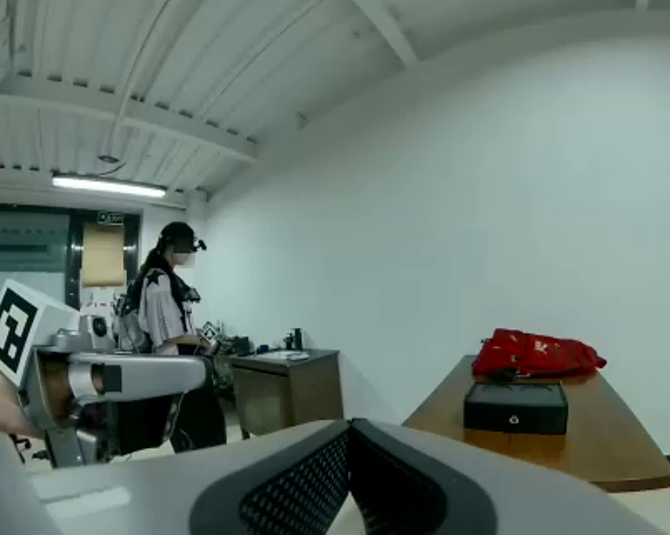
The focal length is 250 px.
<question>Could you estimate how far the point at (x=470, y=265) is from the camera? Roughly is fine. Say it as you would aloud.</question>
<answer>One hundred twenty-three centimetres.</answer>
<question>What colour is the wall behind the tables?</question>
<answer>The wall is white.</answer>
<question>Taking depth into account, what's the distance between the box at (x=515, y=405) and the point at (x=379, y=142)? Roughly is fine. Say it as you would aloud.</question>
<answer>One hundred sixty-nine centimetres.</answer>
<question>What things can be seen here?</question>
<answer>Gripper, person, tables, box, red cloth item, ceiling light</answer>
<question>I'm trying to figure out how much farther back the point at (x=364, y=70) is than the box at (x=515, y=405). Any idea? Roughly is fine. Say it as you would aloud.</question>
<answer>One hundred thirty-two centimetres.</answer>
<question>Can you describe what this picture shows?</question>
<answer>A gripper points into a white-walled room where a black box and a red cloth item sit on a wooden table, while a person wearing a cap and headgear stands near a desk on the left.</answer>
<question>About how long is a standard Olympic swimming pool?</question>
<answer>50 metres</answer>
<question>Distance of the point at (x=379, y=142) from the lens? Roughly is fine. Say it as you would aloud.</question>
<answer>One hundred sixty-five centimetres.</answer>
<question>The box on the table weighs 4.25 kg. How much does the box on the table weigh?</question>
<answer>4.25 kg</answer>
